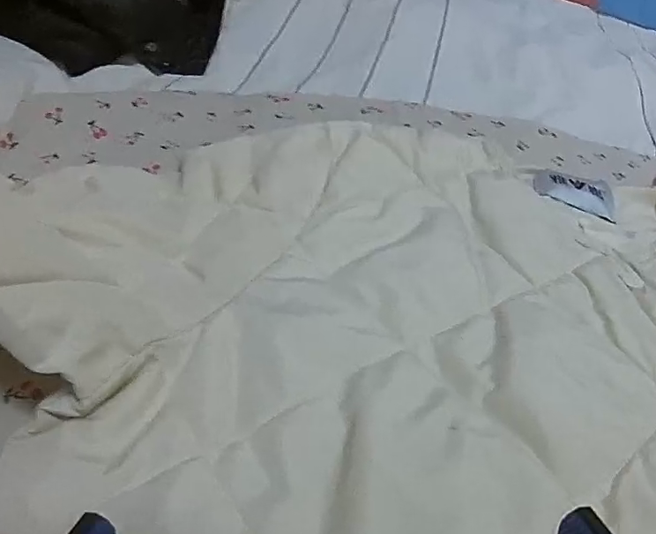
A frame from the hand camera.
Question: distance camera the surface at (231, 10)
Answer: 0.533 metres

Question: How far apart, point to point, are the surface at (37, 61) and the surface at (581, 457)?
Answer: 0.485 metres

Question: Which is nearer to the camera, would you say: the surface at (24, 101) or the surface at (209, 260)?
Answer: the surface at (209, 260)

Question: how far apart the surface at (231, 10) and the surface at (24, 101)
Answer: 0.260 metres

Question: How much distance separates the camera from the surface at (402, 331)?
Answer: 0.233 metres

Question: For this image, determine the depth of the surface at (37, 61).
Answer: 0.400 metres

